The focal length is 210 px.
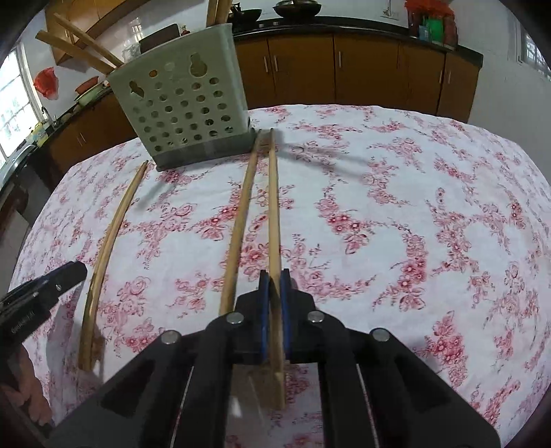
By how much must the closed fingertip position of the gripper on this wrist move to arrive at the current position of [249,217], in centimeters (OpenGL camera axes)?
(-2.0, 4.2, -3.5)

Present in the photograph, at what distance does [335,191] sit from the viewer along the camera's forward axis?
170mm

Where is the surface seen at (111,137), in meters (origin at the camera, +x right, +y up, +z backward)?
(-1.441, 0.772, -1.344)

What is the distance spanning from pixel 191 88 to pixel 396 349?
0.229 metres

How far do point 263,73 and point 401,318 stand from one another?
1.343 m

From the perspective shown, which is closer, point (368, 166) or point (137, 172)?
point (368, 166)

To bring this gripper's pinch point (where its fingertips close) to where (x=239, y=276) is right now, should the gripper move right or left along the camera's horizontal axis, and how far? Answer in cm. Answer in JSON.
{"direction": "left", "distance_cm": 2.4}

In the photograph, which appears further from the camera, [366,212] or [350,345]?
[366,212]

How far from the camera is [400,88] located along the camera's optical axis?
97.0 centimetres

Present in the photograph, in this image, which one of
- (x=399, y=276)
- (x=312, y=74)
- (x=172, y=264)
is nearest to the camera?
(x=399, y=276)

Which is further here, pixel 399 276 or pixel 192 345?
pixel 399 276

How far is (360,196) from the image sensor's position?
0.535 ft

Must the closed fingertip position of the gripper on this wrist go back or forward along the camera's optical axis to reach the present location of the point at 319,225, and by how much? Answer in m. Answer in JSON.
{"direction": "forward", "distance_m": 0.022}

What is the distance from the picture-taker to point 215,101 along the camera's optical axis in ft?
0.561

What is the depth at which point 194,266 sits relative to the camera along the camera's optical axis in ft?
0.471

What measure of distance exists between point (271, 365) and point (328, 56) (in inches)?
53.51

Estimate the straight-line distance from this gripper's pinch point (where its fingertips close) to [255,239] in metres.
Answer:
0.037

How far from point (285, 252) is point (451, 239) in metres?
0.135

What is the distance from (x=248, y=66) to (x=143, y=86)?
1.172 metres

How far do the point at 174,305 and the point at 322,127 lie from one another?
24.5cm

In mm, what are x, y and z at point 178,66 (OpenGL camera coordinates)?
(-84, 139, -133)

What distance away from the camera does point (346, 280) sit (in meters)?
0.123

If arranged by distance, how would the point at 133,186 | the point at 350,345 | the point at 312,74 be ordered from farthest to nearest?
the point at 312,74 > the point at 133,186 > the point at 350,345

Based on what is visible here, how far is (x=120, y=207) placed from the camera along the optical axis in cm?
19.7

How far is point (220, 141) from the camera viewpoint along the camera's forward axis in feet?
0.689

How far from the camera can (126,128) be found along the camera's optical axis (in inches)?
50.67

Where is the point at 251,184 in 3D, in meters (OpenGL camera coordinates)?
(-0.020, 0.036, -0.189)
